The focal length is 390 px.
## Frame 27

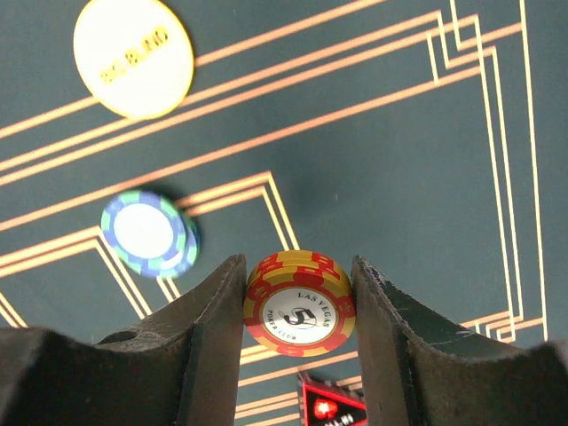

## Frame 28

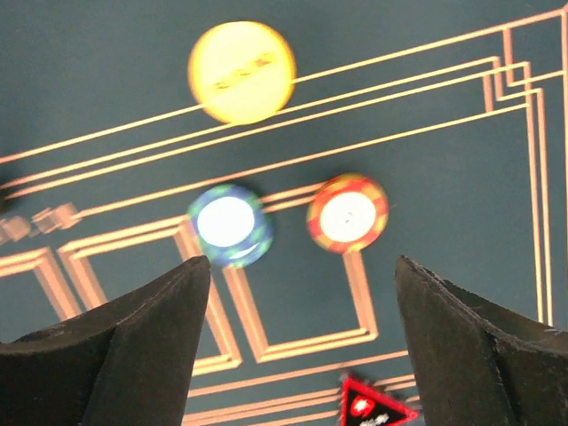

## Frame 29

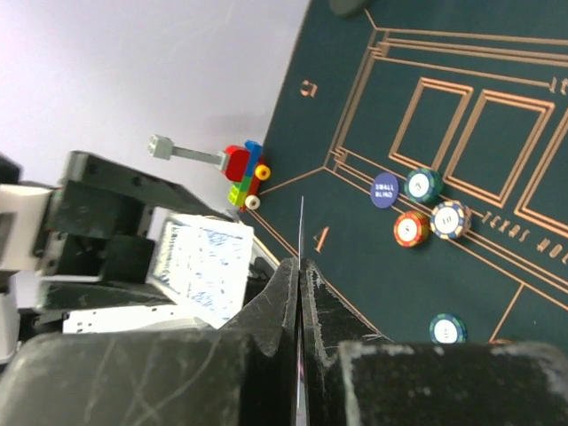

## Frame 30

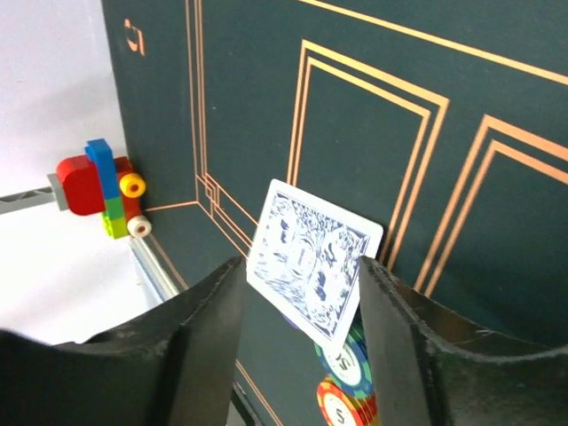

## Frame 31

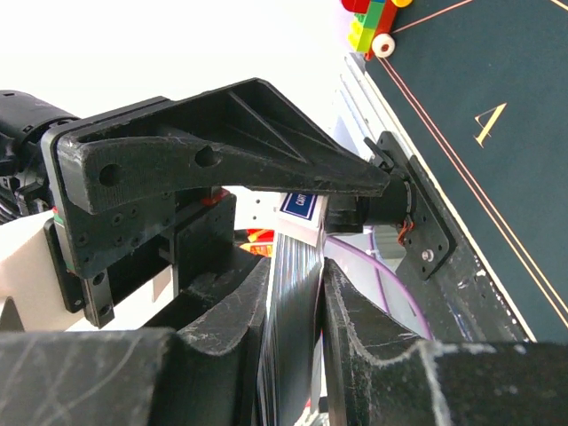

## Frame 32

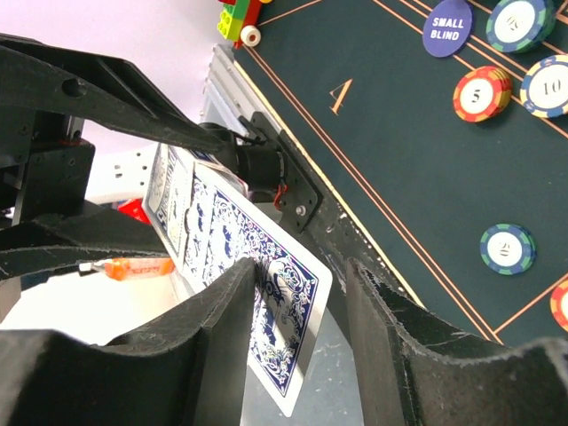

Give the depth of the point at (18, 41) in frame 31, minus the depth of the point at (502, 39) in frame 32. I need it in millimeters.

266 millimetres.

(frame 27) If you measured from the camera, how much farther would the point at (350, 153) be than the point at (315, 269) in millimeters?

50 millimetres.

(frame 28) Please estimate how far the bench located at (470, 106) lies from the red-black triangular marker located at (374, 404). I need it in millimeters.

196 millimetres.

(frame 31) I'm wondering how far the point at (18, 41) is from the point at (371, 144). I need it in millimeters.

492 millimetres.

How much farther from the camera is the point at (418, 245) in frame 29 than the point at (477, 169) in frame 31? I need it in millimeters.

97 millimetres.

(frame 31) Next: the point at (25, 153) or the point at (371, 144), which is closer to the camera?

The point at (25, 153).

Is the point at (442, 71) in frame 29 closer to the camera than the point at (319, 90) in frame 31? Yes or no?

Yes.

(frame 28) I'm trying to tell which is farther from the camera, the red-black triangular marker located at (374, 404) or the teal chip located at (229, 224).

The red-black triangular marker.

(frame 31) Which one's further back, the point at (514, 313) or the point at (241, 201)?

The point at (241, 201).

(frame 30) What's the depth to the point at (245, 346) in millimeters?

356 millimetres.

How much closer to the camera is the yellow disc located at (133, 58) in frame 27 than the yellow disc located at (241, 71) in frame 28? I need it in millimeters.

36 millimetres.

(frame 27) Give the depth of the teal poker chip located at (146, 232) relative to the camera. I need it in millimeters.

186 millimetres.

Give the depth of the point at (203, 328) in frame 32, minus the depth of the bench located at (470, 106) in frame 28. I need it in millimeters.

-116 millimetres.

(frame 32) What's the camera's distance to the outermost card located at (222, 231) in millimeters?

169 millimetres.

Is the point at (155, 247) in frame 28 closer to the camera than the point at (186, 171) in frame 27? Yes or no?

No.

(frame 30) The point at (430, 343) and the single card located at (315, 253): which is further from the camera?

The single card located at (315, 253).

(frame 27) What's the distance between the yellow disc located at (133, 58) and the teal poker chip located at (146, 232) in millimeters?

77 millimetres.

